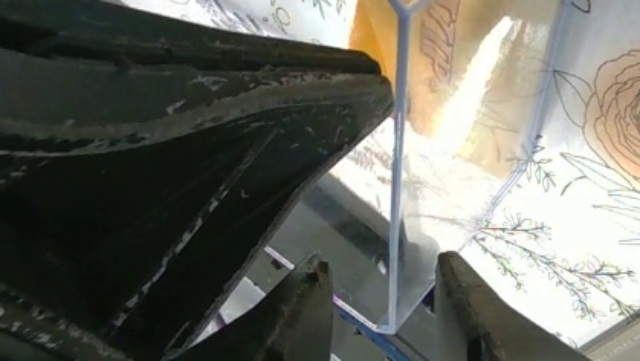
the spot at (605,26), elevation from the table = 0.0 centimetres
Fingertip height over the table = 5.4 centimetres
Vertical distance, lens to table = 11.9 centimetres
